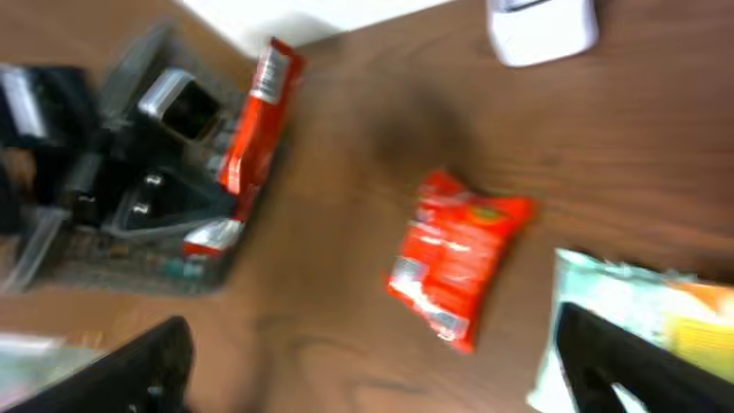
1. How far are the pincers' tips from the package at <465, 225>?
I'd put it at 28 centimetres.
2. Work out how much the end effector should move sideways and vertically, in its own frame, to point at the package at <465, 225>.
Move the gripper 10 centimetres to the right and 10 centimetres down.
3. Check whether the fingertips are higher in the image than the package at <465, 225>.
No.
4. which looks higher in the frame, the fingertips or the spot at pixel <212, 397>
In the frame, the fingertips appear higher than the spot at pixel <212, 397>.
